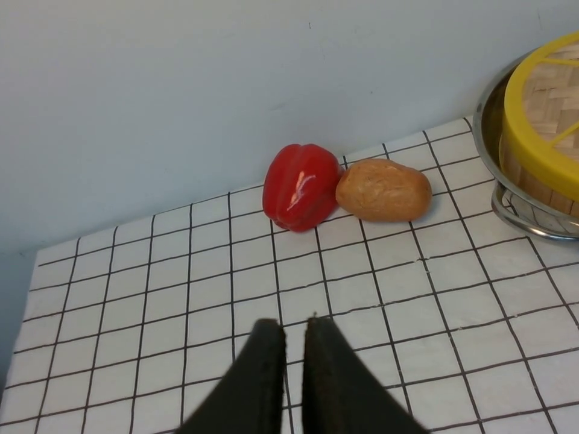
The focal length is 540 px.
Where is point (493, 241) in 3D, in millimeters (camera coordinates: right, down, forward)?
(185, 22, 498)

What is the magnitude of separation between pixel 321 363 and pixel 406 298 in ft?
1.323

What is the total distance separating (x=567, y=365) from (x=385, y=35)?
337 mm

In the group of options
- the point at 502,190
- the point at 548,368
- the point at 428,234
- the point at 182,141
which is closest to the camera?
the point at 548,368

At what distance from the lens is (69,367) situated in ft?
1.733

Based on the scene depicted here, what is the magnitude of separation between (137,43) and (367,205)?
26.2cm

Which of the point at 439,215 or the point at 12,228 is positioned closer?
the point at 439,215

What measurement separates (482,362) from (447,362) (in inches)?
1.04

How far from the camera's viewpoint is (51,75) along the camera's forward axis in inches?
20.23

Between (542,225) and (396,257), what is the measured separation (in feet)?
0.418

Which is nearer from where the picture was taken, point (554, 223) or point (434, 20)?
point (554, 223)

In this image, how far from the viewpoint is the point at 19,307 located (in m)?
0.736

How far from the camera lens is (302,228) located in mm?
557

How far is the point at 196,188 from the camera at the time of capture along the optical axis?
0.637 m

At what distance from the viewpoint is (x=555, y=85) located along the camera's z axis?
1.561 ft

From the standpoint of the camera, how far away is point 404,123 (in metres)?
0.617

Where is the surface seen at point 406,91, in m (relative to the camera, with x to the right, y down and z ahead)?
(0.126, -0.135, 0.588)

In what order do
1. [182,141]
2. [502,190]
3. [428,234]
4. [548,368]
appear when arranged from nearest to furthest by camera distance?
[548,368], [502,190], [428,234], [182,141]

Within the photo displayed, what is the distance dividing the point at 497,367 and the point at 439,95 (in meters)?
0.305

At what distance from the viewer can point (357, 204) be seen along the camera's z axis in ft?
1.720

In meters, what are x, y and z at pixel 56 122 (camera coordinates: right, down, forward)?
(-0.235, -0.096, 0.550)

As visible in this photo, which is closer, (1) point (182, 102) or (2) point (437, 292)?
(2) point (437, 292)

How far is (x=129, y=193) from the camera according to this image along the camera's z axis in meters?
0.628
